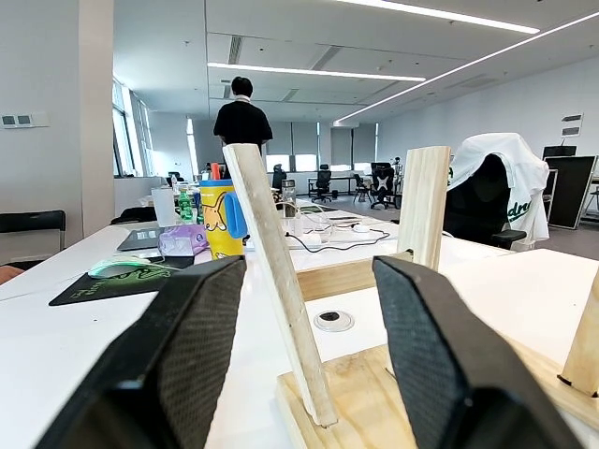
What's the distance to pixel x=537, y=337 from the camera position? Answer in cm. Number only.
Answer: 35.6
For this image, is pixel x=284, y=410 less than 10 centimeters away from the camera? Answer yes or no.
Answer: no
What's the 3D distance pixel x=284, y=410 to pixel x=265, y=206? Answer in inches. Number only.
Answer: 7.3
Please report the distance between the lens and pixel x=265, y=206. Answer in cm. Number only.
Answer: 18.7
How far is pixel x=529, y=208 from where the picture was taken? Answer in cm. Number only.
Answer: 146.1
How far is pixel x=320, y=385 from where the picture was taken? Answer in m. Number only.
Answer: 0.209
